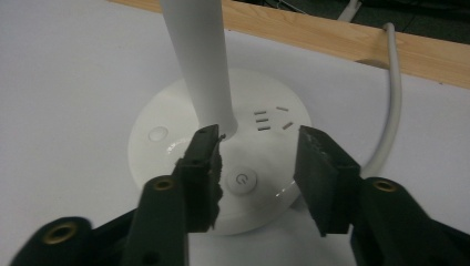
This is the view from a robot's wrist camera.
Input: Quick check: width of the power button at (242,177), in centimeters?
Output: 1.6
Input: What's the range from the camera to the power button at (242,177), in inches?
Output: 5.1
